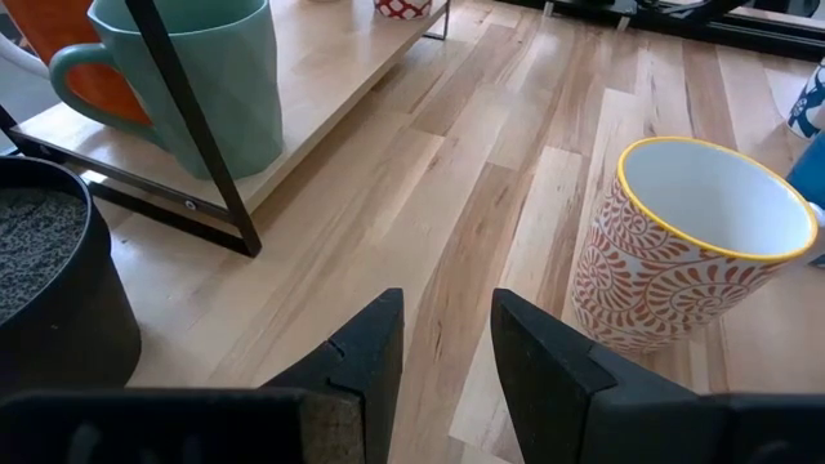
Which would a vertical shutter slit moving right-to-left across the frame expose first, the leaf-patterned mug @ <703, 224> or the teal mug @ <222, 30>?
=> the leaf-patterned mug
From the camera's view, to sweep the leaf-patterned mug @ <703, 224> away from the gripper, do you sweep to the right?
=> yes
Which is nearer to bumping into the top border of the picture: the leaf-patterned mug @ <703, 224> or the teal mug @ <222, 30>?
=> the teal mug
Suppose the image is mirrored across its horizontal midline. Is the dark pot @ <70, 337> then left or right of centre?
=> left
